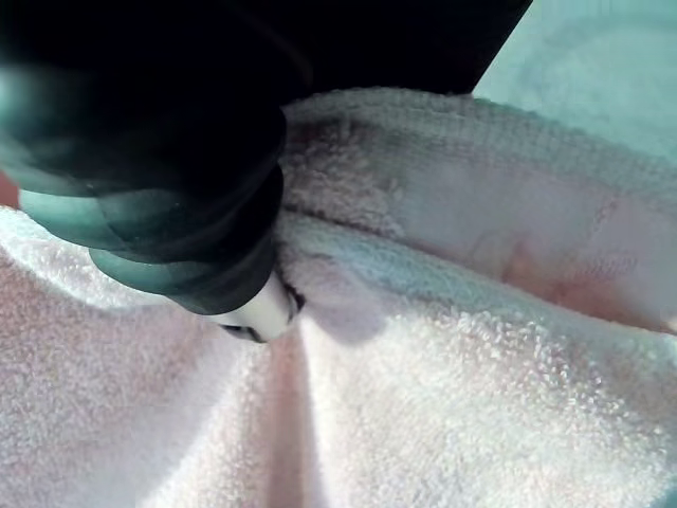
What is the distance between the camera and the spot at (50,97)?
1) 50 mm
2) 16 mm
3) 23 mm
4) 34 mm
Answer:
1
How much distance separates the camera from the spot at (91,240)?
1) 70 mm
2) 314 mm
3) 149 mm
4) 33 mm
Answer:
1
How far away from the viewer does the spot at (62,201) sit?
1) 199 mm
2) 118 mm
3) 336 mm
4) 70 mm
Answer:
4
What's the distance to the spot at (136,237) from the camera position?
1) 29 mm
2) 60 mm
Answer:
2
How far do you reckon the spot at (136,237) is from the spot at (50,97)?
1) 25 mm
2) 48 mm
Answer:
1
